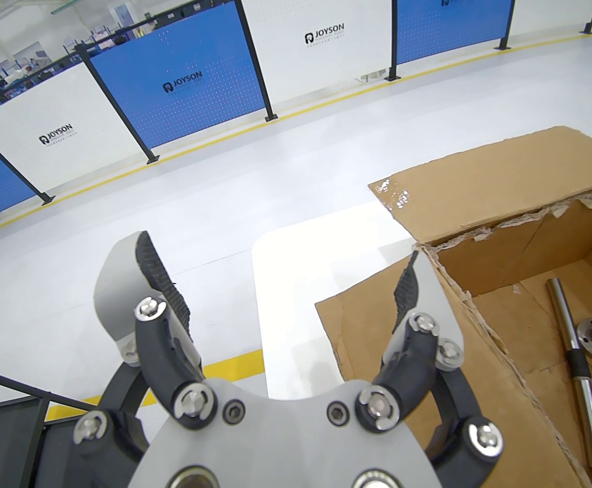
Is the point at 483,231 or is the point at 89,327 the farther one from the camera?
The point at 89,327.
How far off is the point at 322,369 from whoever took this picture in m?
0.33 meters.
how far is the point at 527,31 from the point at 322,369 in real life
Measure in m.
4.61 meters.
Say whether the point at 224,82 sits closer to the lens than the point at 527,31 does.
Yes.
What's the depth of the point at 269,162 in this frame in m?
2.05 meters.
